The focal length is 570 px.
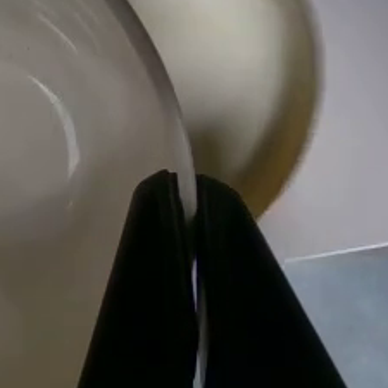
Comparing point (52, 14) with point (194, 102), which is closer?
point (52, 14)

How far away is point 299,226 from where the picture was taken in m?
0.23

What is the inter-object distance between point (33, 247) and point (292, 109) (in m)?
0.12

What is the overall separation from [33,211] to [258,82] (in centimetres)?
11.4

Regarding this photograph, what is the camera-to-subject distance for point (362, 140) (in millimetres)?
229

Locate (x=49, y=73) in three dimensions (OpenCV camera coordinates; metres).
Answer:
(-0.044, -0.037, 0.170)

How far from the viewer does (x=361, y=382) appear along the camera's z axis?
0.56 metres

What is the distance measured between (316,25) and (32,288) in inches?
5.95

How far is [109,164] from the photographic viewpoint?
0.17 metres

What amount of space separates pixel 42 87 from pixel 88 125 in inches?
0.78

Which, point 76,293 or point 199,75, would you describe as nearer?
point 76,293

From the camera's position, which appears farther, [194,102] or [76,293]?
[194,102]

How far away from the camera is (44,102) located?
175 mm

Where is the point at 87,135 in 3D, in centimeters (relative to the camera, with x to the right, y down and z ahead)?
(-3.3, -1.8, 17.3)

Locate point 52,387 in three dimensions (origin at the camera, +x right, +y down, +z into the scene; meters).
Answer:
(-0.043, 0.059, 0.166)

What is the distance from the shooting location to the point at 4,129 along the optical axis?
0.18 meters

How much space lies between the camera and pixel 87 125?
6.74 inches

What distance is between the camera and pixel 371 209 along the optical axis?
0.735 ft

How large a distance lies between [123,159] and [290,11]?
0.11 metres

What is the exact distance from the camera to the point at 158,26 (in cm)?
25.1

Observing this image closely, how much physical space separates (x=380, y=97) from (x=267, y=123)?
4.5cm
